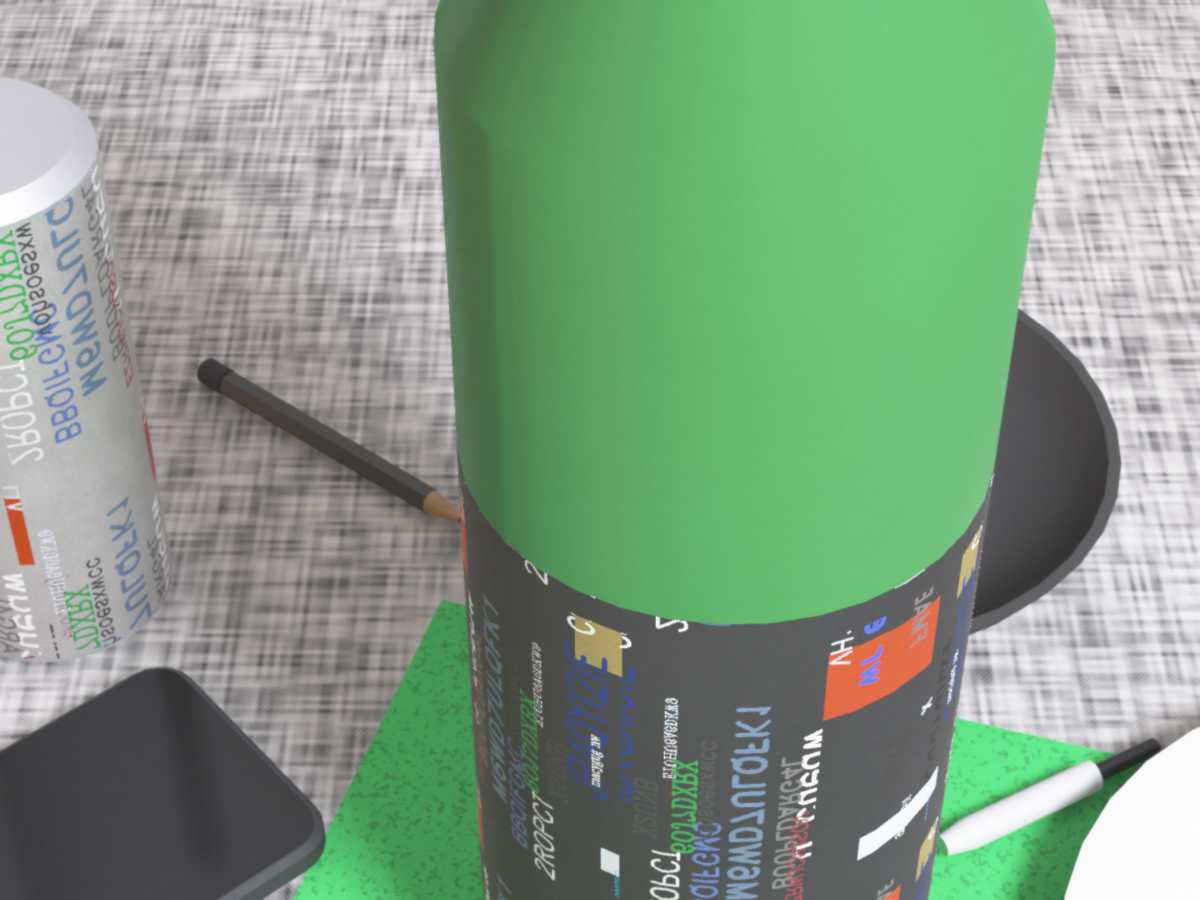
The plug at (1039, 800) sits 52.2 centimeters from the camera.
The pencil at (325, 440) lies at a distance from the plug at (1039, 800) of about 20.4 centimeters.
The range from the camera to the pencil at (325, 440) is 60.9 centimeters.
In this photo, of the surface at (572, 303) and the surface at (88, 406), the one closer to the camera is the surface at (572, 303).
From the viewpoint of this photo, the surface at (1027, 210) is 33.9 centimeters away.
